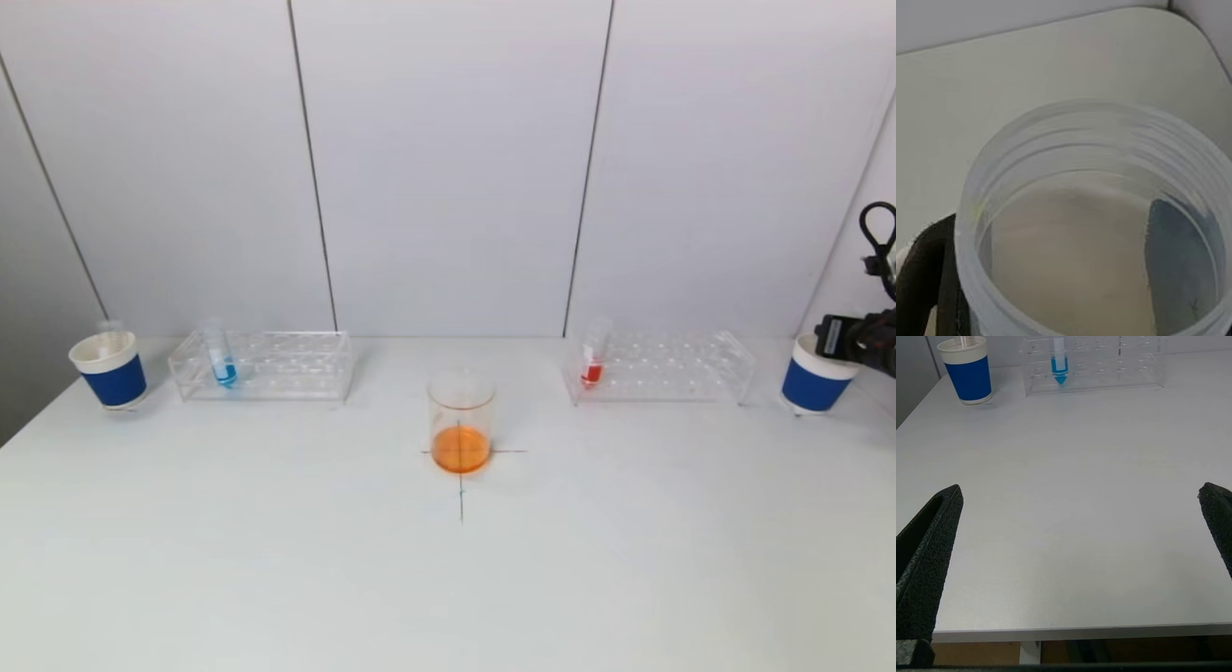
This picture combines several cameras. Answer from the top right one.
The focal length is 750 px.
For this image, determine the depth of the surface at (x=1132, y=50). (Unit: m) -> 0.301 m
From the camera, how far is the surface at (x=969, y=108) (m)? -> 0.282 m
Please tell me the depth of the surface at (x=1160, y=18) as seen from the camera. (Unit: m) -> 0.311 m
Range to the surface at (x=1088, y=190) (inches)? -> 4.7 in
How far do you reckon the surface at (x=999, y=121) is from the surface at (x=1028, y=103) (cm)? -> 1.3 cm
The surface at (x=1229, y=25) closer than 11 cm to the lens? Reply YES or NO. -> NO
